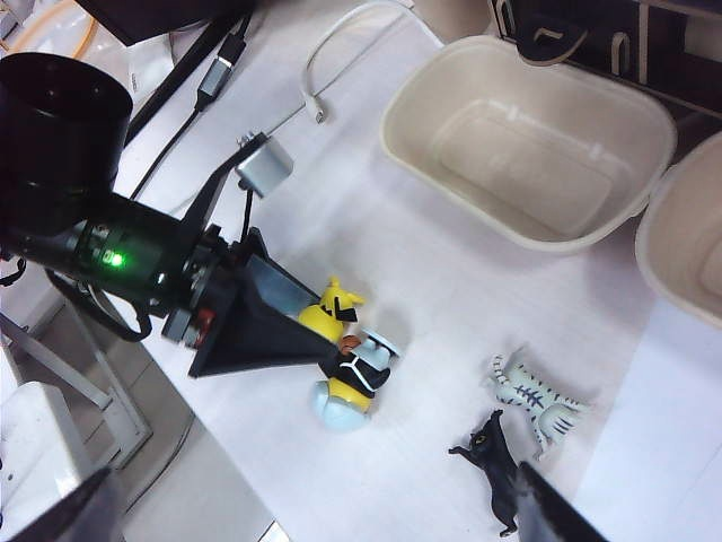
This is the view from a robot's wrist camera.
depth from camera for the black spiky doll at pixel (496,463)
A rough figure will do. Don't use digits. twenty-nine centimetres
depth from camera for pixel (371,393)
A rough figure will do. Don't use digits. thirty-three centimetres
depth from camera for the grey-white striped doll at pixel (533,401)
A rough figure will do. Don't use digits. twenty-nine centimetres
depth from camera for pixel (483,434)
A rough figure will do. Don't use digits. thirty centimetres
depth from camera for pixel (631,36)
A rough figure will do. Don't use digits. twenty-eight centimetres
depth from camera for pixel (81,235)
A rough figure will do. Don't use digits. twenty-six centimetres
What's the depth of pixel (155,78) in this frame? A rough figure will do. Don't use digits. sixty centimetres
